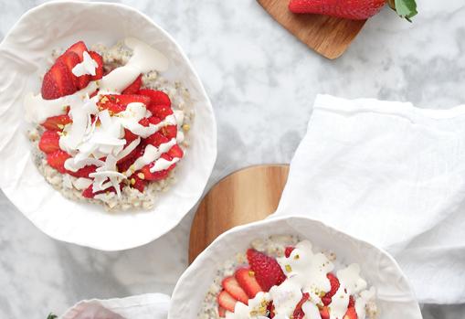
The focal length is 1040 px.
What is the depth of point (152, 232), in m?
0.98
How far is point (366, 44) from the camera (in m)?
1.03
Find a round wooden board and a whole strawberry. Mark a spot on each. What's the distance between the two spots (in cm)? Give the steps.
Round wooden board: at (237, 203), depth ≈ 100.9 cm
Whole strawberry: at (265, 270), depth ≈ 95.4 cm
Offset across the image ≈ 6.4 cm
Depth offset = 100.9 - 95.4 = 5.5 cm
Distance = sqrt(offset across the image^2 + depth offset^2) = sqrt(6.4^2 + 5.5^2) = 8.4 cm
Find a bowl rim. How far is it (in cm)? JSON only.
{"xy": [277, 219], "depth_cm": 92.0}
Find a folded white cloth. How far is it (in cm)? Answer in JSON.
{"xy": [389, 185], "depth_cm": 100.7}
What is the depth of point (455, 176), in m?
1.00
